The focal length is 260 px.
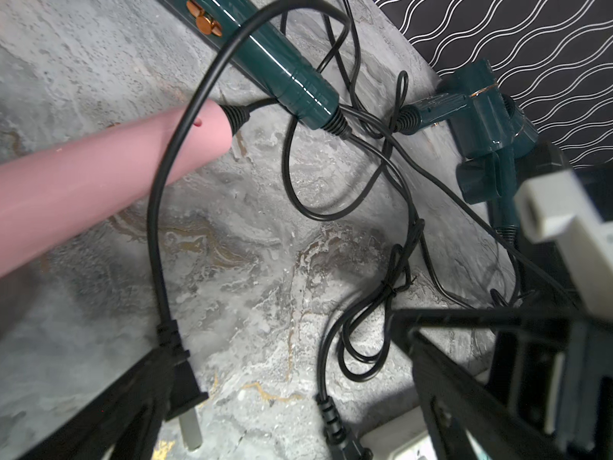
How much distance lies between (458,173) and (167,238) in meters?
0.394

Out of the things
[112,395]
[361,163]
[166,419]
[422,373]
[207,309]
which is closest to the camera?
[112,395]

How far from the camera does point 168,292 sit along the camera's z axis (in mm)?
138

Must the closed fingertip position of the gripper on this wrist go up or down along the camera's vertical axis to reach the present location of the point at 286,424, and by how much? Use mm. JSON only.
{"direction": "down", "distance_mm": 67}

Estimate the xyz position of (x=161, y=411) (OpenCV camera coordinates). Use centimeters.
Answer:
(-5.1, 5.9, 9.0)

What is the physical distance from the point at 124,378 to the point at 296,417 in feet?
0.412

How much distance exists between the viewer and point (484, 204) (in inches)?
16.42

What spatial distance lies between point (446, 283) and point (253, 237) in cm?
24.3

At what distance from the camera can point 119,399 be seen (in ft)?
0.228

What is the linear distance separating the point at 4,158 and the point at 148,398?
12.1cm

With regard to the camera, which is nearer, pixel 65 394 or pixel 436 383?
pixel 436 383

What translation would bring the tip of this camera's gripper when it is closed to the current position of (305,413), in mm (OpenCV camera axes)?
(3, 66, 76)

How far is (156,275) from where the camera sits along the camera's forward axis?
0.133m

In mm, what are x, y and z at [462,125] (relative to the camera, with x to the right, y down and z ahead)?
(226, -143, 380)

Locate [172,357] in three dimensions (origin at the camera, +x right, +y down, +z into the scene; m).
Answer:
(-0.066, 0.058, 0.126)

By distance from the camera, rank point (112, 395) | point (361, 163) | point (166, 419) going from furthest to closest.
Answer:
1. point (361, 163)
2. point (166, 419)
3. point (112, 395)

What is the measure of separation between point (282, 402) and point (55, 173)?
16.3 cm

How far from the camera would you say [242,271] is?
0.541ft

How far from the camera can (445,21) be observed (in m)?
0.398

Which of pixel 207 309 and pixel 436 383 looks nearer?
pixel 436 383

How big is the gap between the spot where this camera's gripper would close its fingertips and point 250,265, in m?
0.082

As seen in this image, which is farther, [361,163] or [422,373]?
[361,163]

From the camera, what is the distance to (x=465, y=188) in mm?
376

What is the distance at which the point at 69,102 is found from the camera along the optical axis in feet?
0.413

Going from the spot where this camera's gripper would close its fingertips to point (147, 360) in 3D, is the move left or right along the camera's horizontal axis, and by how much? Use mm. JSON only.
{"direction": "left", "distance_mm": 48}

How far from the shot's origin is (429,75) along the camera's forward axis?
0.405 metres

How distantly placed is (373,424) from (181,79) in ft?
0.889
